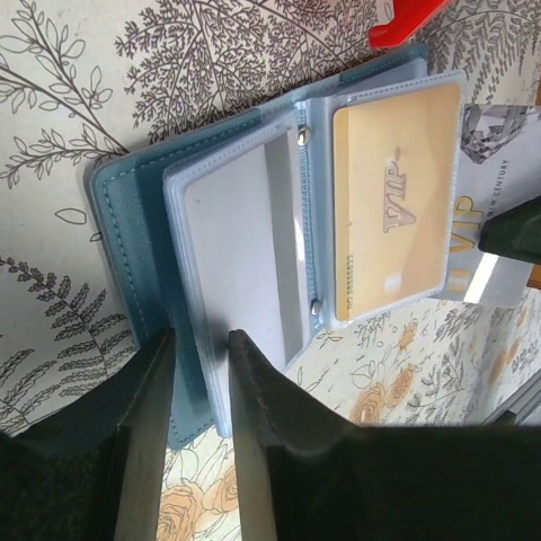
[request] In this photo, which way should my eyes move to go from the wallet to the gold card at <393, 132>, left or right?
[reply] right
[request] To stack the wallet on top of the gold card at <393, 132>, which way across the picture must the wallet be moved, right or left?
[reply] right
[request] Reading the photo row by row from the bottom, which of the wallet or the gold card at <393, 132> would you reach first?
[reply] the wallet
